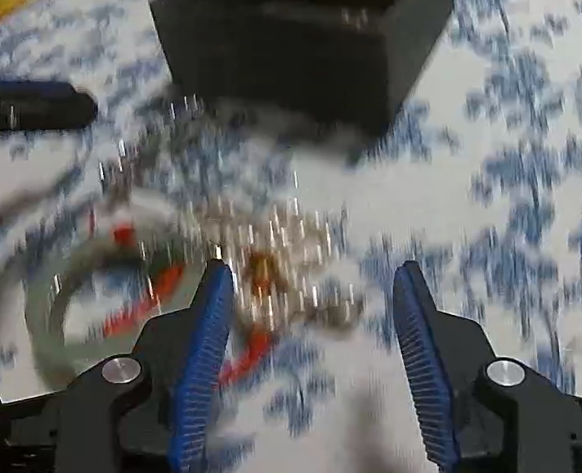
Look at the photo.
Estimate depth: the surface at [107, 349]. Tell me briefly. Maybe 15.2 cm.
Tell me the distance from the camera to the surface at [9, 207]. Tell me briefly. Looks like 23.5 cm.
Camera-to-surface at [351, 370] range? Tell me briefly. Its depth is about 15.9 cm.
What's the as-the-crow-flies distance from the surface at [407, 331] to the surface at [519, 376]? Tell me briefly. My estimate is 3.3 cm.
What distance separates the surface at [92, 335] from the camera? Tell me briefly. It's 18.1 cm away.
